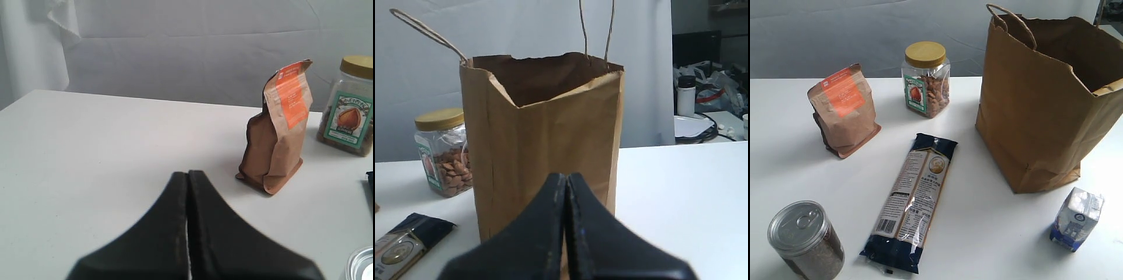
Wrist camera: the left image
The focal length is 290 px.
what length is the orange-labelled pouch @ 277,131
Answer in m. Digits only.
Answer: 0.176
What depth does the camera see the orange-labelled pouch @ 277,131 at? Answer in m. Digits only.
Answer: 0.359
